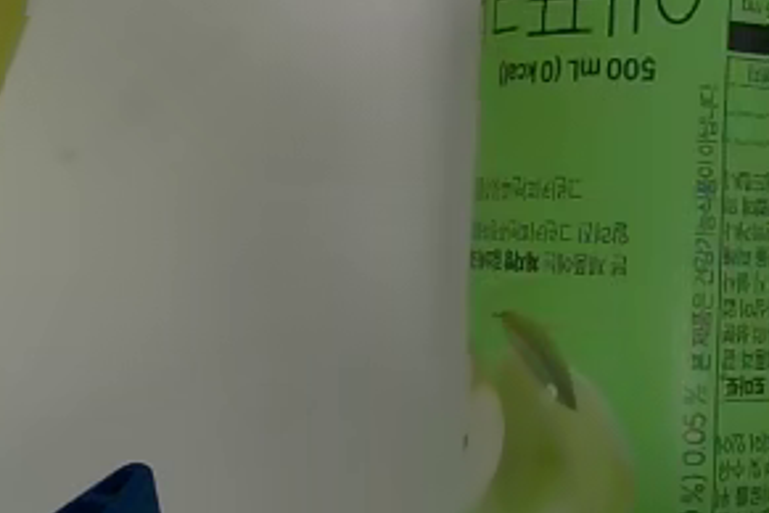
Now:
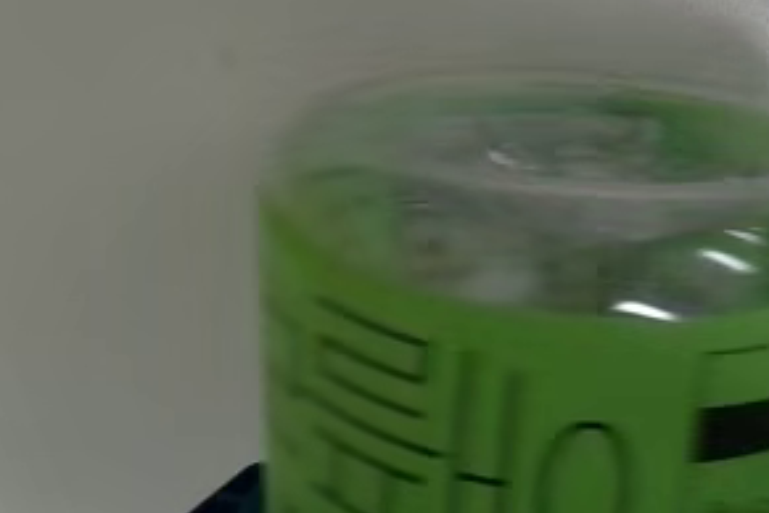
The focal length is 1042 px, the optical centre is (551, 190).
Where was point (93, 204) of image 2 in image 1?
[332, 69]
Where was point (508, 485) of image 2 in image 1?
out of view
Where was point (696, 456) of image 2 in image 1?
out of view
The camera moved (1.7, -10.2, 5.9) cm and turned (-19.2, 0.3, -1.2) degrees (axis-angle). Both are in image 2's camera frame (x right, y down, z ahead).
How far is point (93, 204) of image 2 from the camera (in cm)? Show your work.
Match in image 1: (332, 69)
Lens distortion: small
Corrected for the turn = (332, 69) rotated by (19.2, -0.3, 1.2) degrees = (310, -320)
Shift in y = -320 - 204 = -524 px
Pixels from centre = -320 - 190 = -510 px
Depth = (focal length * move down - pixels from centre * move ahead) / shift = (1042 * (-10.2) - (-510) * 5.9) / (-524) = (-10628.4 - (-3009)) / (-524) = -7619.4 / (-524) = 14.5 cm
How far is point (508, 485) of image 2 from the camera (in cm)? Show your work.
Match in image 1: out of view, so can't triangulate
Estimated depth: about 7.8 cm
